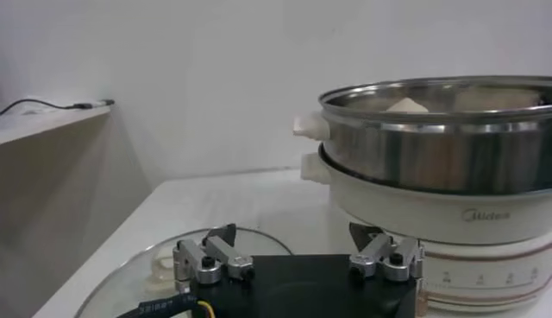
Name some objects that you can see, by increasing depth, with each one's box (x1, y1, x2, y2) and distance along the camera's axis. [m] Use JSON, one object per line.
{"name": "white electric cooking pot", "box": [301, 153, 552, 245], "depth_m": 0.257}
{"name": "white electric cooking pot", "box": [329, 200, 552, 313], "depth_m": 0.272}

